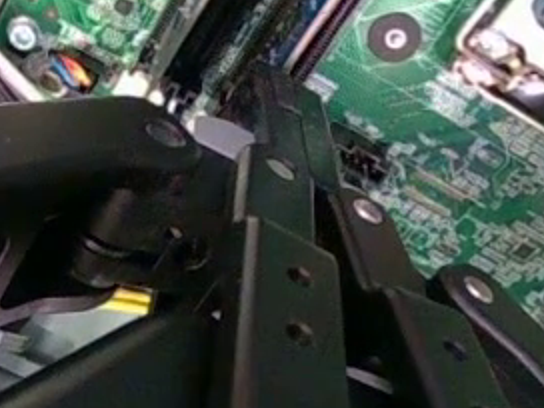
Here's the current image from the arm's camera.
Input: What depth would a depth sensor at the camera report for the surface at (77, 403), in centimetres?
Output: 7.3 centimeters
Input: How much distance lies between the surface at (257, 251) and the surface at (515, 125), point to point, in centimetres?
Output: 11.7 centimeters
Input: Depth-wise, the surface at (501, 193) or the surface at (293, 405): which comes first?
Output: the surface at (293, 405)
